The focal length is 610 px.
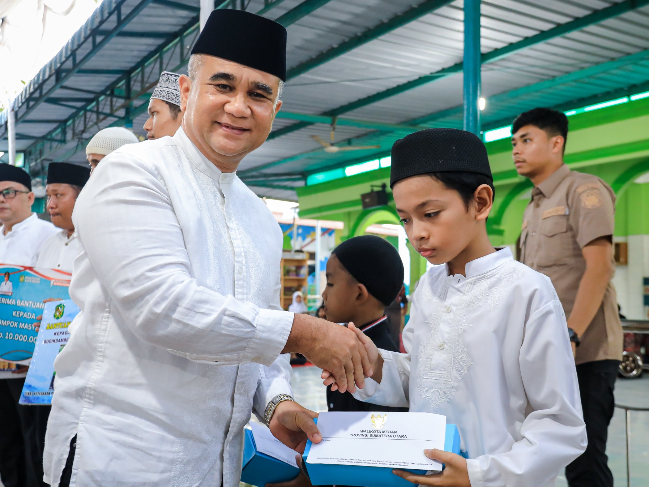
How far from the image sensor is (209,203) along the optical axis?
4.43 feet

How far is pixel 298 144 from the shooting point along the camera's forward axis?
14.0 meters

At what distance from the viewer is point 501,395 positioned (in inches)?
51.6

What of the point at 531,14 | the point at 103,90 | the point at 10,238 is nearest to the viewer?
the point at 10,238

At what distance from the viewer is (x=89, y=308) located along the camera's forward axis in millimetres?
1253

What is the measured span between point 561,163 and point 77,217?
81.3 inches

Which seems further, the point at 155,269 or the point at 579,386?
the point at 579,386

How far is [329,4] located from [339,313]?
6.28 m

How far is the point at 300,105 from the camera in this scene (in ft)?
37.4

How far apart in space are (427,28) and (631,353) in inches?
214

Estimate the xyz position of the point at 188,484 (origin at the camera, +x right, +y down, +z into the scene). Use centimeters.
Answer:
(-27, 48, 119)

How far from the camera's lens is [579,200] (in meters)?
2.41

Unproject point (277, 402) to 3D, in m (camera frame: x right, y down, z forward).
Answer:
(-0.11, 0.37, 1.42)

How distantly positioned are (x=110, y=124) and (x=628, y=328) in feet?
35.4

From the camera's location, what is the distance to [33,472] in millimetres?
3200

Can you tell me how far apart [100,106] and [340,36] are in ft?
18.1

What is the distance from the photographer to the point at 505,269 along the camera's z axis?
1391mm

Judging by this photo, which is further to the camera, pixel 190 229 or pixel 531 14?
pixel 531 14

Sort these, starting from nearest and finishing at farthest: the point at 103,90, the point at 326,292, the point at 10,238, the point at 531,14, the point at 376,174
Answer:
1. the point at 326,292
2. the point at 10,238
3. the point at 531,14
4. the point at 103,90
5. the point at 376,174

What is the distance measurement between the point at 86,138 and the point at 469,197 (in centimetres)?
1262

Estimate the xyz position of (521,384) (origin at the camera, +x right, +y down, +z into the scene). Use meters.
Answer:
(0.43, 0.31, 1.31)

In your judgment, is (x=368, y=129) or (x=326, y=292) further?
(x=368, y=129)

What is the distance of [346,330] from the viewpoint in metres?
1.23
